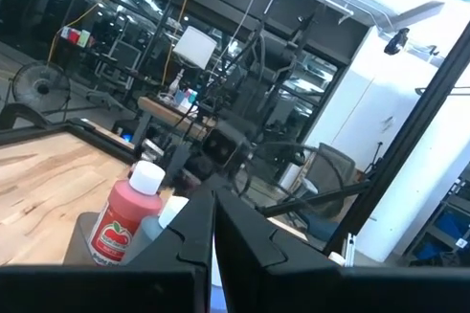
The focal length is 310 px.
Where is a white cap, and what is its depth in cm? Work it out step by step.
Pixel: (147, 173)
Endpoints: (139, 192), (153, 163)
Span in pixels = sqrt((153 - 139)**2 + (192 - 163)**2) = 32 px
Real span ~ 2.8 cm
Distance from the camera = focal length * real span / span in pixels = 310 * 2.8 / 32 = 27.1 cm
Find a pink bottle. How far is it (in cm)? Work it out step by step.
Pixel: (135, 201)
Endpoints: (92, 255), (160, 168)
Span in pixels = sqrt((160 - 92)**2 + (255 - 168)**2) = 110 px
Real span ~ 9.4 cm
Distance from the camera = focal length * real span / span in pixels = 310 * 9.4 / 110 = 26.5 cm
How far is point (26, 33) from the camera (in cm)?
395.0
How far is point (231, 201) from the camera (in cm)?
9.3
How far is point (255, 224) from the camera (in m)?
0.076
